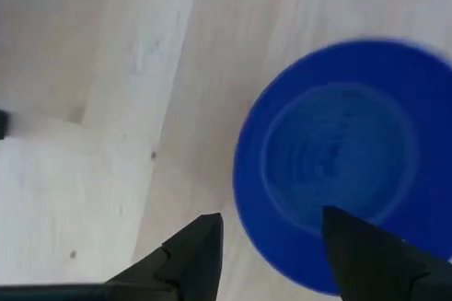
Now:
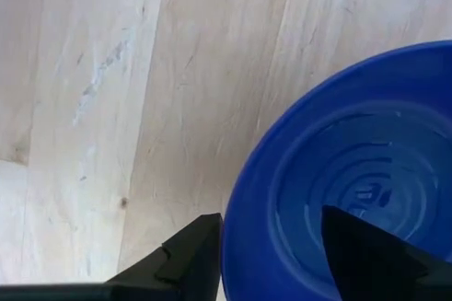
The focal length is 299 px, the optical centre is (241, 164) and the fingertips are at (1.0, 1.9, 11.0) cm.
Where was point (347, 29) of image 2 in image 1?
[318, 34]
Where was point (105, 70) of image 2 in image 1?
[148, 57]
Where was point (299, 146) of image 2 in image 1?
[280, 121]
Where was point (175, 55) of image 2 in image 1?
[199, 48]
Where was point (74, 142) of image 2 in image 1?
[120, 108]
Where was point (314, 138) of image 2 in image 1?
[291, 114]
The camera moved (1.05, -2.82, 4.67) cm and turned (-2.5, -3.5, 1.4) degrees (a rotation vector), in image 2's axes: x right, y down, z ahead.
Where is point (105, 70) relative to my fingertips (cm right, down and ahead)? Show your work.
Same point in image 1: (148, 57)
Lens distortion: small
Without the rotation = (148, 57) rotated by (2.5, 3.5, -1.4) degrees = (164, 46)
Parallax in x = 164 - 105 = 59 px
Pixels from centre = 164 - 241 = -77 px
Depth = (focal length · move right - pixels from centre · move ahead) / parallax = (299 · 1.05 - (-77) · 4.67) / 59 = (313.95 - (-359.59)) / 59 = 673.54 / 59 = 11.4 cm
Right of the camera = (x - centre x) · depth / focal length = (105 - 241) · 11.4 / 299 = -5.2 cm
Down from the camera = (y - centre y) · depth / focal length = (70 - 164) · 11.4 / 299 = -3.6 cm
From the fingertips = (right, down, depth) - fingertips = (-5.2, -3.6, 11.4) - (1.0, 1.9, 11.0) = (-6.2, -5.5, 0.4) cm
Between the fingers? no
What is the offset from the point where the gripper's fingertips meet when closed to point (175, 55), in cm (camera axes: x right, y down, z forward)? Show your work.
Same point in image 1: (199, 48)
Lens distortion: small
Without the rotation = (199, 48) rotated by (2.5, 3.5, -1.4) degrees = (214, 34)
Parallax in x = 214 - 175 = 39 px
Pixels from centre = 214 - 241 = -27 px
Depth = (focal length · move right - pixels from centre · move ahead) / parallax = (299 · 1.05 - (-27) · 4.67) / 39 = (313.95 - (-126.09)) / 39 = 440.04 / 39 = 11.3 cm
Right of the camera = (x - centre x) · depth / focal length = (175 - 241) · 11.3 / 299 = -2.5 cm
Down from the camera = (y - centre y) · depth / focal length = (55 - 164) · 11.3 / 299 = -4.1 cm
From the fingertips = (right, down, depth) - fingertips = (-2.5, -4.1, 11.3) - (1.0, 1.9, 11.0) = (-3.5, -6.0, 0.3) cm
Between the fingers? no
